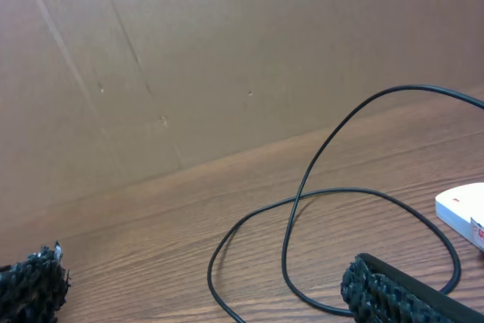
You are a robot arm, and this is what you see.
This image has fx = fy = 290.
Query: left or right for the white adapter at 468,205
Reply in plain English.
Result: Compared with the jaws, the white adapter at 468,205 is off to the right.
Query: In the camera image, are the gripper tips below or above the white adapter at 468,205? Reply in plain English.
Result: The gripper tips appear below the white adapter at 468,205 in the camera image.
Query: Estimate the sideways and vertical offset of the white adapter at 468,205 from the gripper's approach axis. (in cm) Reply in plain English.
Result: The sideways and vertical offset from the gripper's axis to the white adapter at 468,205 is 24.8 cm to the right and 8.4 cm down.
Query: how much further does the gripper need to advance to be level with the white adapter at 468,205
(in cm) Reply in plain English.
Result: The approach-axis offset between the TCP and the white adapter at 468,205 is 16.6 cm.
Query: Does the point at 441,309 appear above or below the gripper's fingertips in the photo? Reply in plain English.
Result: In the photo, the point at 441,309 is below the gripper's fingertips.
